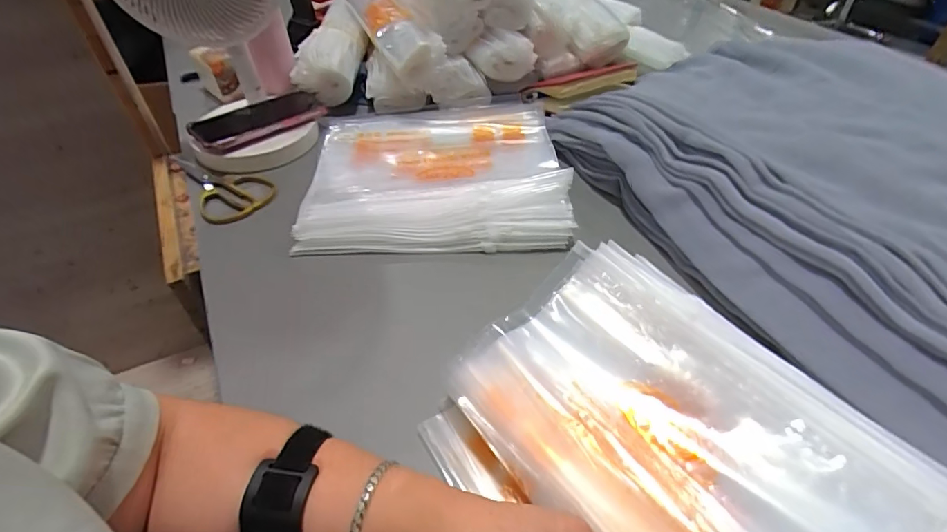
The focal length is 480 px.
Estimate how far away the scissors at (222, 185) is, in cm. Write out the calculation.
Edges: (169, 159), (276, 189)
Real size parallel to the image plane ~ 14.4 cm
Size in pixels = sqrt((276 - 169)**2 + (189 - 159)**2) = 111 px
Depth = focal length * real size / size in pixels = 480 * 14.4 / 111 = 62.3 cm
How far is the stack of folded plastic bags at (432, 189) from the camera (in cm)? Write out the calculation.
Edges: (292, 228), (576, 223)
Real size parallel to the image plane ~ 35.6 cm
Size in pixels = sqrt((576 - 292)**2 + (228 - 223)**2) = 284 px
Depth = focal length * real size / size in pixels = 480 * 35.6 / 284 = 60.2 cm
